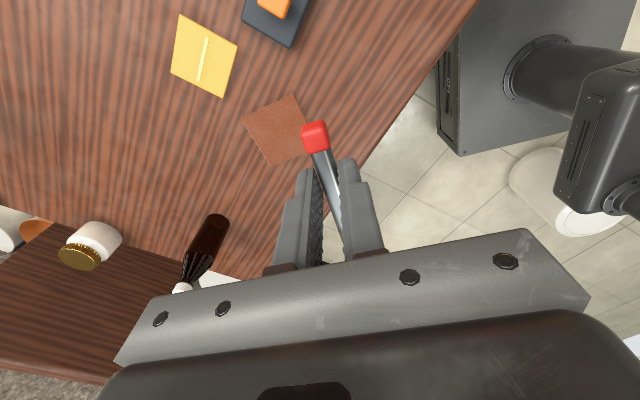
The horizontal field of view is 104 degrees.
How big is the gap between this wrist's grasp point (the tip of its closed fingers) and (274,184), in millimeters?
412

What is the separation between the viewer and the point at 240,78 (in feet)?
1.40

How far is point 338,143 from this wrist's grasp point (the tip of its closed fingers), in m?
0.35

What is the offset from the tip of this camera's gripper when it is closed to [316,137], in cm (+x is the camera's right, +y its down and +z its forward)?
(-0.8, -1.8, -2.5)

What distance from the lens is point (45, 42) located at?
0.40 m

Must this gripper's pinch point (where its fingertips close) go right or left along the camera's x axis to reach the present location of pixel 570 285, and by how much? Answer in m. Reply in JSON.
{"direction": "right", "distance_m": 0.042}

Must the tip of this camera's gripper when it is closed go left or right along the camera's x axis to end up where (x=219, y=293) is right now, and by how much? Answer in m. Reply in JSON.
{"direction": "left", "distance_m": 0.036}

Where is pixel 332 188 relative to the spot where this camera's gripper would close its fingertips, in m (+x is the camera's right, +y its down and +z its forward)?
(0.001, 0.007, -0.004)

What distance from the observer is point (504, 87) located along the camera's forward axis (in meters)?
0.83

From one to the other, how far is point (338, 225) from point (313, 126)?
0.07 m

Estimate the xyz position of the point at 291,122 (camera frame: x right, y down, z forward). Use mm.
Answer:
(-52, -143, 464)

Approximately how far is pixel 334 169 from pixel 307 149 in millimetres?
20

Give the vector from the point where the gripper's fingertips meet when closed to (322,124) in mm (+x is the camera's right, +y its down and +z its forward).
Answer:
(-5, -25, -24)

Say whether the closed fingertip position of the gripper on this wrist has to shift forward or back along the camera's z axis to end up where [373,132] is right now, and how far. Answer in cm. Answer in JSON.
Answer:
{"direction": "forward", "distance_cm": 32.3}

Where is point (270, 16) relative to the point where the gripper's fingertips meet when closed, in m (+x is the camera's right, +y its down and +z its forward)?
(-0.077, -0.247, 0.205)

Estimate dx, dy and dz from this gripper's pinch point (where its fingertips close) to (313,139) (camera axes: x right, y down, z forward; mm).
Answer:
(-9, -17, -24)

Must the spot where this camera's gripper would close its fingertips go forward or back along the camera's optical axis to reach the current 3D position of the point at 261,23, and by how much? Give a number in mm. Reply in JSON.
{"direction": "forward", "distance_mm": 210}

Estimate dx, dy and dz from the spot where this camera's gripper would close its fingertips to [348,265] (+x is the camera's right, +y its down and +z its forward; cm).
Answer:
(0.2, 3.2, -8.6)

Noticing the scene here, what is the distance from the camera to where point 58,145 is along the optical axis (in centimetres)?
50.6
